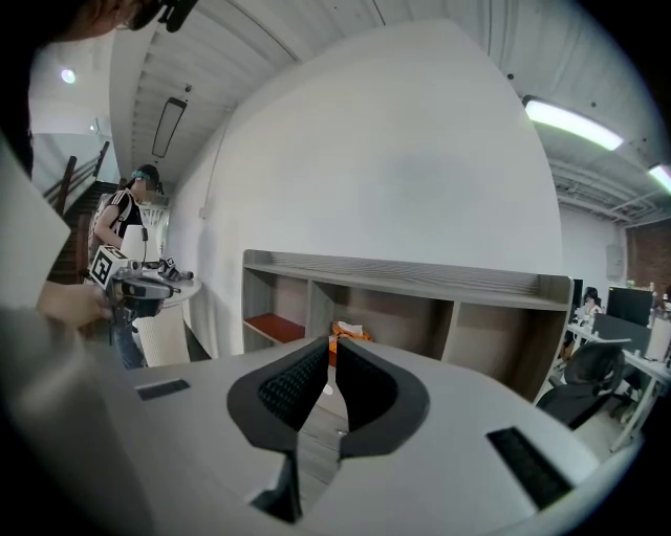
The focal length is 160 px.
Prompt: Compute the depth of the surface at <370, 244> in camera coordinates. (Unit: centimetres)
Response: 44.0

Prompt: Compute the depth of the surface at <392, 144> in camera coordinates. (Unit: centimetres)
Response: 40.4

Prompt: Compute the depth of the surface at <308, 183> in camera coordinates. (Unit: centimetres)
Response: 55.7

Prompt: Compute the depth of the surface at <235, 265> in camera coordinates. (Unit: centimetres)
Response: 80.1

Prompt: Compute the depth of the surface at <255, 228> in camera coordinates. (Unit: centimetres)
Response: 71.3

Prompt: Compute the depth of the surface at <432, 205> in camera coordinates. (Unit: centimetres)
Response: 35.9

